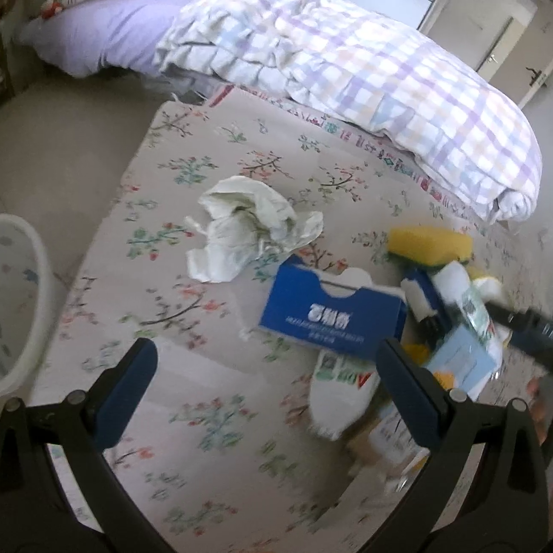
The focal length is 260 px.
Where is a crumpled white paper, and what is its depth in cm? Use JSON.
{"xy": [251, 226], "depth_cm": 18.9}
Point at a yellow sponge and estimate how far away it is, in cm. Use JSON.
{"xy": [430, 245], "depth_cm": 19.9}
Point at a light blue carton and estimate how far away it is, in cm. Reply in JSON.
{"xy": [460, 362], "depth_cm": 13.7}
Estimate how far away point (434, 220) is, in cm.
29.5
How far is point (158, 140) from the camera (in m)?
0.24
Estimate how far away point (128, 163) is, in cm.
59.6
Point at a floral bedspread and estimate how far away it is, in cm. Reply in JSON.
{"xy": [200, 426], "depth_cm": 14.7}
